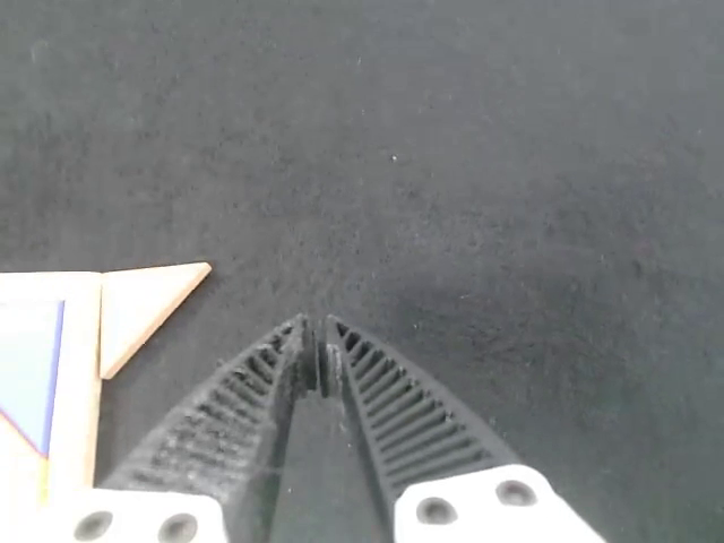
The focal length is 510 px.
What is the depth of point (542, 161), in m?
0.205
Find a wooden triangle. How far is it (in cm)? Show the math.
Pixel: (141, 303)
Opposite edges: (103, 273), (159, 325)
Span in the image = √((159 − 103)² + (325 − 273)²) = 76 px
Physical span ≈ 2.6 cm
Depth = focal length × physical span / span in the image = 510 × 2.6 / 76 = 17.4 cm
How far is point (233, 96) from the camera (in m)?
0.205
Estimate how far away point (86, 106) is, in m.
0.199
